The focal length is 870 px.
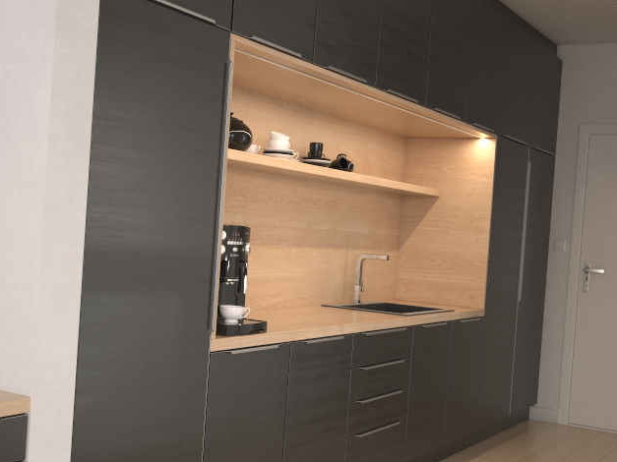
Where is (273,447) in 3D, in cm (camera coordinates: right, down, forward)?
(-14, 84, 335)

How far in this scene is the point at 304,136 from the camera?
4.50 metres

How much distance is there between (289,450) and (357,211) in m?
1.89

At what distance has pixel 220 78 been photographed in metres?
2.95

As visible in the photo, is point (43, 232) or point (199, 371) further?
point (199, 371)

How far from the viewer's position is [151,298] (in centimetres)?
272

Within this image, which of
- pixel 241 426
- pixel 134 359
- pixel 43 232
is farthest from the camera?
pixel 241 426

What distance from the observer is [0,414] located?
7.44 ft

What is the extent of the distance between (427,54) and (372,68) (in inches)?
22.9

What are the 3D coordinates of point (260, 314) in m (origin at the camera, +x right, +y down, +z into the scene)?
(-0.22, 0.38, 4.00)

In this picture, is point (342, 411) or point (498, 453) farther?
point (498, 453)

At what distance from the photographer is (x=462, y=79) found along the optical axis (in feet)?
15.4

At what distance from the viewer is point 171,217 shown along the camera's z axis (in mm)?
2780

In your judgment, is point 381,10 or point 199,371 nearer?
point 199,371

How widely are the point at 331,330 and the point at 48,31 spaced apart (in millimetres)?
1800

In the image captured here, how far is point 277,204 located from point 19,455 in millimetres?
2217

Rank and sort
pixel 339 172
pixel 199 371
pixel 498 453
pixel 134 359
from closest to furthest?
pixel 134 359 < pixel 199 371 < pixel 339 172 < pixel 498 453

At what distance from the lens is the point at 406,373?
4.32 meters

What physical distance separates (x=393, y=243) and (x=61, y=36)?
10.9 ft

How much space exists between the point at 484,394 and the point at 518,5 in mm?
2379

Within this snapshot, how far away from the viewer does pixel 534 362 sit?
20.0ft

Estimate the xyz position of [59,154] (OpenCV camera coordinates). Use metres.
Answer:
(-0.67, -0.20, 2.38)

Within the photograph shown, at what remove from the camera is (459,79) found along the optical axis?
465 cm
